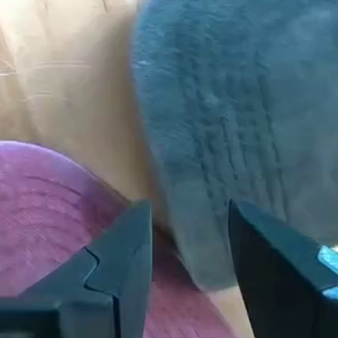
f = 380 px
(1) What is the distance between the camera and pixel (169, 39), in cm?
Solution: 12 cm
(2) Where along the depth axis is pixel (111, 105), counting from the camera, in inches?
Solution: 5 in
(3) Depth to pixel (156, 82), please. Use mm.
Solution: 118 mm
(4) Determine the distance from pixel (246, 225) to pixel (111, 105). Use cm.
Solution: 7 cm
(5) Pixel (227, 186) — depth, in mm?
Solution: 127 mm
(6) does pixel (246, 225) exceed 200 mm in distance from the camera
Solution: no
